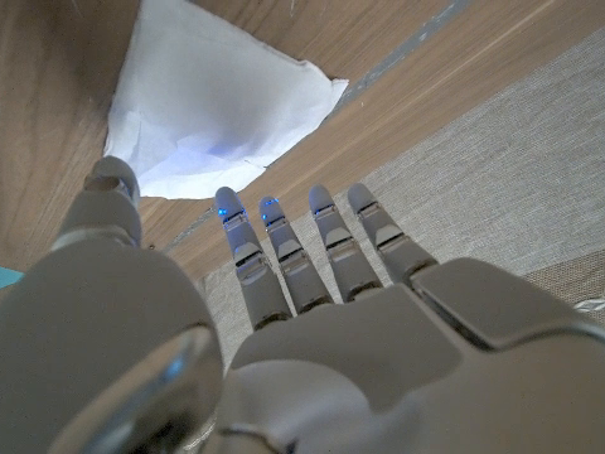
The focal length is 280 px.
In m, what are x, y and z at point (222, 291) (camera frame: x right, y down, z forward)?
(-0.207, 0.153, 0.701)

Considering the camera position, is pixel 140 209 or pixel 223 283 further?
pixel 223 283

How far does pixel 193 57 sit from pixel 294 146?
149mm

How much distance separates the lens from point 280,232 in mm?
138

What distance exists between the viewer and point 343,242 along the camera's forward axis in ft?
0.408

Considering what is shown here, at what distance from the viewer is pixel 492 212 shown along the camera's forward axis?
1.347ft

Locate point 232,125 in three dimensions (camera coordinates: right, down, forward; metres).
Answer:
(-0.043, -0.056, 0.168)

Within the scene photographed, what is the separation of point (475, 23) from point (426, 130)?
0.646 feet

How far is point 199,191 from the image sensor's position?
24.6cm

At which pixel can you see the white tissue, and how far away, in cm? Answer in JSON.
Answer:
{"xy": [216, 104], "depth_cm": 14.9}

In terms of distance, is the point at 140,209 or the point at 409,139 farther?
the point at 409,139

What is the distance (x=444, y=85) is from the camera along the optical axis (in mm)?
297

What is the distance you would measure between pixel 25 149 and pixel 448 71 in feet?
1.051

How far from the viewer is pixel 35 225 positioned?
0.192m

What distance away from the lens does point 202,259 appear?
529 millimetres

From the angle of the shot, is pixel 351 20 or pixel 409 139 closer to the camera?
pixel 351 20

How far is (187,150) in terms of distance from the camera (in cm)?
17.1

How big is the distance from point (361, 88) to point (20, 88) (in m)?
0.207
